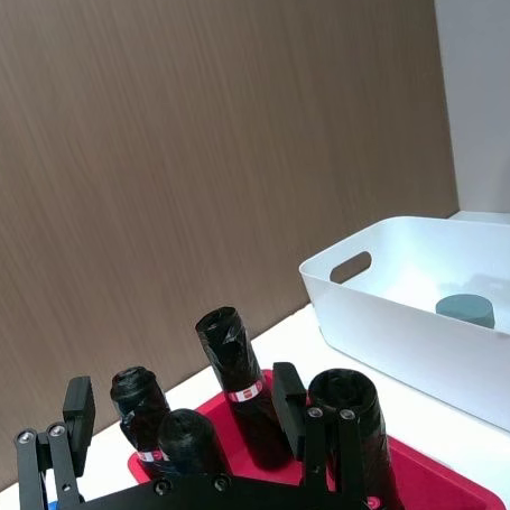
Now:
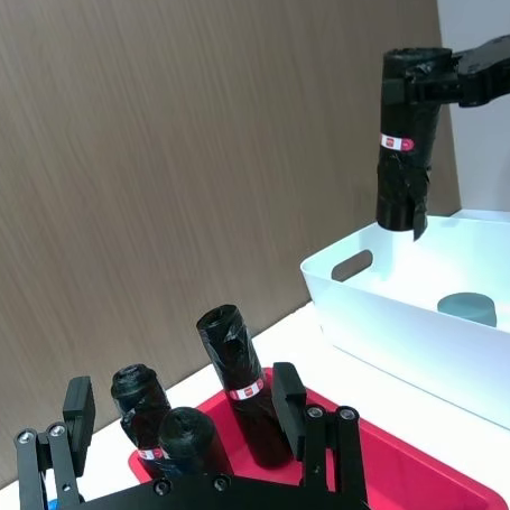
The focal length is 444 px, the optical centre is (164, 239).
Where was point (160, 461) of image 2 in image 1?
[160, 463]
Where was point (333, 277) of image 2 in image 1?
[332, 279]
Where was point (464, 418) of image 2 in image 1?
[463, 420]
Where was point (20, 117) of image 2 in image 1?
[20, 119]
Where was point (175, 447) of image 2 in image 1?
[174, 449]
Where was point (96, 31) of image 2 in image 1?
[96, 34]
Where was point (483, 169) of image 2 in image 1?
[481, 171]
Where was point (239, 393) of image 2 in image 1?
[238, 395]
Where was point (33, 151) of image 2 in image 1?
[32, 154]
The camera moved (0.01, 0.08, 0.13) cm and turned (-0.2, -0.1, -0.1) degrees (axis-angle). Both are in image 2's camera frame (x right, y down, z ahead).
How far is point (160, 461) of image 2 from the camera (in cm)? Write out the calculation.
Match in image 1: (160, 463)
Lens distortion: small
With the camera's turn undone = (160, 463) rotated by (0.2, 0.1, 0.1) degrees = (160, 461)
Parallax in x = 160 - 160 = 0 px, too small to triangulate
Depth by eye ~ 37.1 cm
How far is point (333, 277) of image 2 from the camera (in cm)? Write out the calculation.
Match in image 1: (332, 279)
Lens distortion: small
With the camera's turn undone = (332, 279) rotated by (0.2, 0.1, 0.1) degrees = (333, 278)
Parallax in y = 278 - 277 = 1 px, too small to triangulate
Depth by eye ~ 71.9 cm
